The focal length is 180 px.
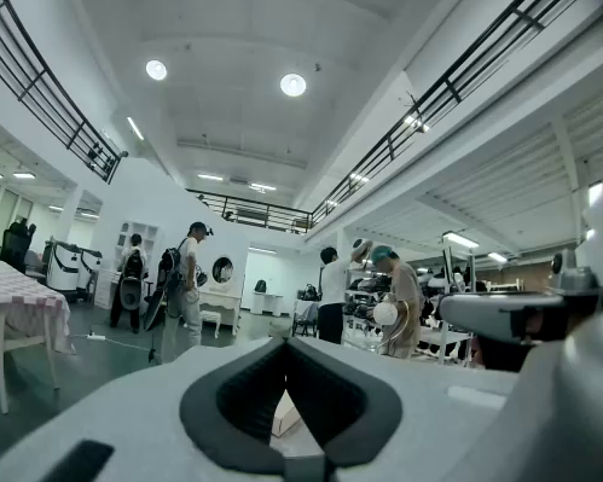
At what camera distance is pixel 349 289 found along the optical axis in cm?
312.4

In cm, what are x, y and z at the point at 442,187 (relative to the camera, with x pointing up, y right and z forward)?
(75.3, 200.4, 222.5)

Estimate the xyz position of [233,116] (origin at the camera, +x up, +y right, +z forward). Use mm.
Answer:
(3922, -2029, 4840)

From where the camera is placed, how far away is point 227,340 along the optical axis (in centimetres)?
267.4

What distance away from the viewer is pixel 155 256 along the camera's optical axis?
302.5 centimetres

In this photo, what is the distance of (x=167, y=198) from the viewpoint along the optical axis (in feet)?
11.176

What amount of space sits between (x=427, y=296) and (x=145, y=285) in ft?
14.096

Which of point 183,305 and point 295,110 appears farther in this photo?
point 295,110

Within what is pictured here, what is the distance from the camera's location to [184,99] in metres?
4.003

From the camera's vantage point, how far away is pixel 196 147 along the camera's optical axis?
237.88 inches

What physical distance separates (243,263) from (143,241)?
220.5cm

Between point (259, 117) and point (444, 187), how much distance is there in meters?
5.196

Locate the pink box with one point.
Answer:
[282, 416]

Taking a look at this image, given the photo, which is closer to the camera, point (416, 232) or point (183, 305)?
point (183, 305)

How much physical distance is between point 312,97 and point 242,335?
5.900m

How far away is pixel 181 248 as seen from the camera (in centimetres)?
167.0

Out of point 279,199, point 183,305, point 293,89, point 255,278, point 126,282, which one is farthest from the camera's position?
point 279,199

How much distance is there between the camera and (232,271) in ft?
11.903
